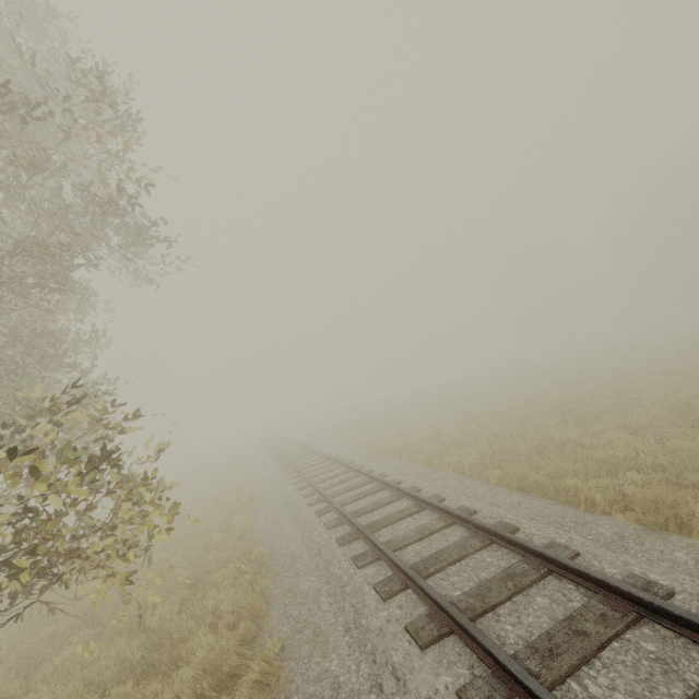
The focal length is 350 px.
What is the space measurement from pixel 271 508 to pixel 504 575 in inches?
335

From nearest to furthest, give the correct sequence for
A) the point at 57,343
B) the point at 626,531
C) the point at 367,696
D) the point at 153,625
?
the point at 367,696 → the point at 626,531 → the point at 153,625 → the point at 57,343

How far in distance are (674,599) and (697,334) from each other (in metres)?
29.7

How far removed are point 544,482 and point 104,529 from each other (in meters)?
7.69

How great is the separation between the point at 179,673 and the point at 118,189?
25.2ft

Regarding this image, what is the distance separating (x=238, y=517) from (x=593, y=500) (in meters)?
10.4

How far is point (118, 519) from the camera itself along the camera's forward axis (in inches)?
171

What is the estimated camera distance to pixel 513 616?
3963 mm

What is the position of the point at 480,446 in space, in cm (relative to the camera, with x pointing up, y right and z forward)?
(-329, 445, 1191)

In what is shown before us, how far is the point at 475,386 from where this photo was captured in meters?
30.3

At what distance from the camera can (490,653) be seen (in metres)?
3.32

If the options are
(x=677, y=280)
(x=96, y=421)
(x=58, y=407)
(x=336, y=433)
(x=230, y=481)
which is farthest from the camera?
(x=677, y=280)

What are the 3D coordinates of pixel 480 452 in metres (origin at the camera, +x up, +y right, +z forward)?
(-3.33, 4.21, 11.28)

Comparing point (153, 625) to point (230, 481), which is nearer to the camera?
point (153, 625)

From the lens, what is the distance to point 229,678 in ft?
16.7

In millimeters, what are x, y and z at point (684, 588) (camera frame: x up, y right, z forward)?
(-2522, 3538, 3693)

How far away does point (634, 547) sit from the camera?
15.5 ft

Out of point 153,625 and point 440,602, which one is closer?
point 440,602

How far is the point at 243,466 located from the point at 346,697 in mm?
19723

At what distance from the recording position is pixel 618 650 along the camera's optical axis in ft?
10.6

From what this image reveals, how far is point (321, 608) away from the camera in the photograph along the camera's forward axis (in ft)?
17.6

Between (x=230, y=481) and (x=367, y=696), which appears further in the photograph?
(x=230, y=481)
